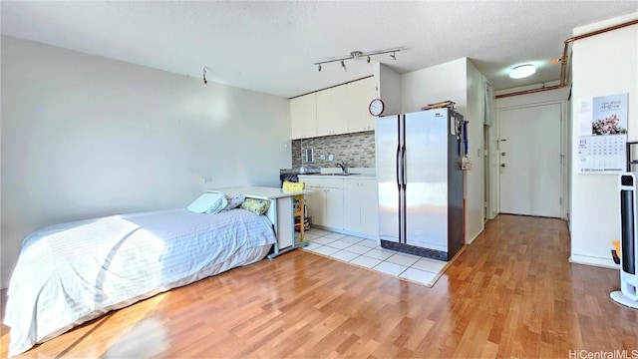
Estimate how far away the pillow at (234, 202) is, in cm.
327.0
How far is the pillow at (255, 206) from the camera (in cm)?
321.9
